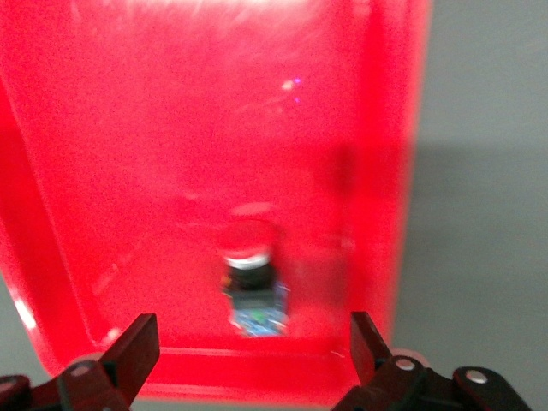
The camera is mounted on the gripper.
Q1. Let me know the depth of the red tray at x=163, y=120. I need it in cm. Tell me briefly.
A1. The camera depth at the red tray is 20.5 cm.

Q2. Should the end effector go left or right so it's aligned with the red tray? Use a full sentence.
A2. For alignment with the red tray, the direction of travel is left.

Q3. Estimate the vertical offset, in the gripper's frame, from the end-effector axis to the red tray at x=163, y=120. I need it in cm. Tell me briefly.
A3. Move the gripper 11.3 cm up.

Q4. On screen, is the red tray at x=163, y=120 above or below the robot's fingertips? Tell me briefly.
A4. The red tray at x=163, y=120 appears above the robot's fingertips in the camera image.

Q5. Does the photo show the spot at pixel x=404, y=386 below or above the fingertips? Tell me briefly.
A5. In the photo, the spot at pixel x=404, y=386 is below the fingertips.

